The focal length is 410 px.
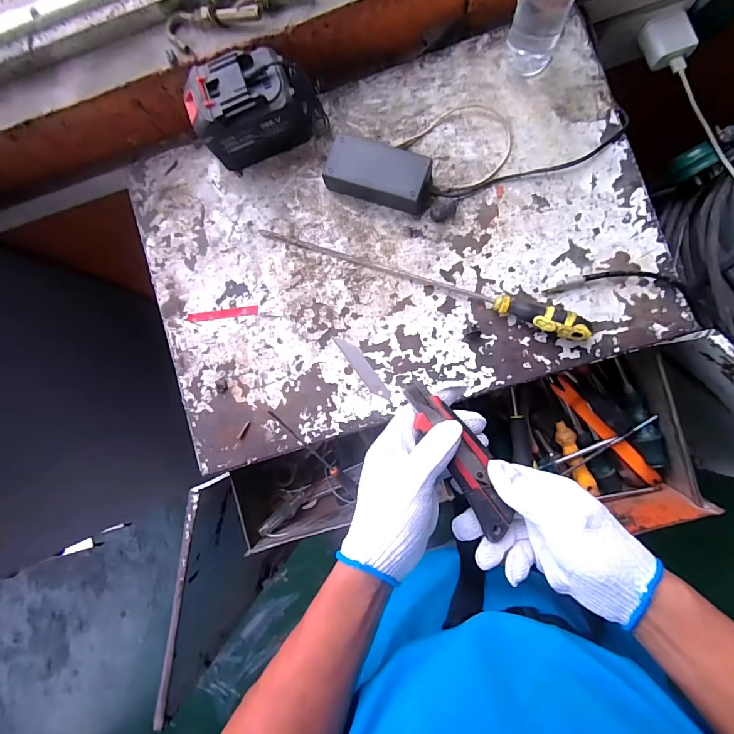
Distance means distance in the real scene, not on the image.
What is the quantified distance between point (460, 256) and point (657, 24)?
422 mm

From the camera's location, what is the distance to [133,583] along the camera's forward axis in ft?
4.54

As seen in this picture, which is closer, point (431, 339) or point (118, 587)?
point (431, 339)

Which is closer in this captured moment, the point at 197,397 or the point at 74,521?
the point at 197,397

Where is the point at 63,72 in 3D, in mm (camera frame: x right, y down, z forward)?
(-337, -327, 450)

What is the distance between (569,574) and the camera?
0.31 meters

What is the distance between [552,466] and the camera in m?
0.54

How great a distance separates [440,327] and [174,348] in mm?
326

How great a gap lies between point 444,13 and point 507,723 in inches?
25.66

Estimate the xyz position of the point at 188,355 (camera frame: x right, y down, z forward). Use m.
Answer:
(-0.221, -0.014, 0.501)

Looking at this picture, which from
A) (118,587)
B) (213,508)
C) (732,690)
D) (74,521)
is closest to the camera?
(732,690)

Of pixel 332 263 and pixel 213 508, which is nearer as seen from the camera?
pixel 332 263

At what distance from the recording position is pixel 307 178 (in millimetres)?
492

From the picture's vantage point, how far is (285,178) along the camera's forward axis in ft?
1.62

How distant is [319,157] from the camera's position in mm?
487

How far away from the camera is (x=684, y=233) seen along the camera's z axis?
0.61 meters

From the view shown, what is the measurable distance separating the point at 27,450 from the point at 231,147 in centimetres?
59.3

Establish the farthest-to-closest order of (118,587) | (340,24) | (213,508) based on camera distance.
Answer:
1. (118,587)
2. (213,508)
3. (340,24)

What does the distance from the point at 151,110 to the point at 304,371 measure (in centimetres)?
36.1

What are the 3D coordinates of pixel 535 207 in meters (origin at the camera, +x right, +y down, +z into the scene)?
(0.192, -0.181, 0.461)

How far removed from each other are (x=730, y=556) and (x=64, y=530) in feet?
6.24

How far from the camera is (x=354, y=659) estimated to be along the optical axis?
32.2cm

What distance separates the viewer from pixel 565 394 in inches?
21.11
